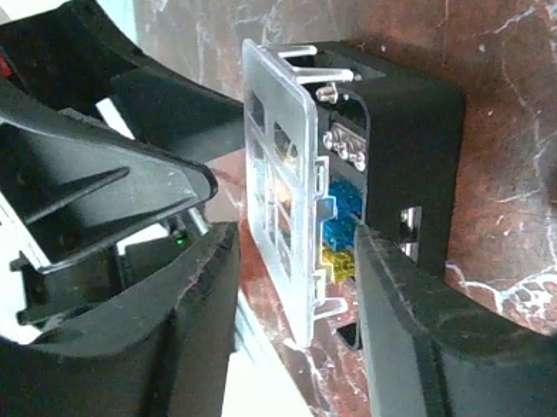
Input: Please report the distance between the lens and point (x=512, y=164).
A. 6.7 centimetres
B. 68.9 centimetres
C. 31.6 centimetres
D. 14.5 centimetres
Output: D
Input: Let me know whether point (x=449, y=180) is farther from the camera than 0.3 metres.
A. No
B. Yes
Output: A
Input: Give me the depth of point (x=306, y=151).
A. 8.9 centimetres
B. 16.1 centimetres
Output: B
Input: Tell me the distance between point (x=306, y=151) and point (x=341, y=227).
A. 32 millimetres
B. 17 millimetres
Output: A
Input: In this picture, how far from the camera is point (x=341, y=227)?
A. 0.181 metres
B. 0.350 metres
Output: A
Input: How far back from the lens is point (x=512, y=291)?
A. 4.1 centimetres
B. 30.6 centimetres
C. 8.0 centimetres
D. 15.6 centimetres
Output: D
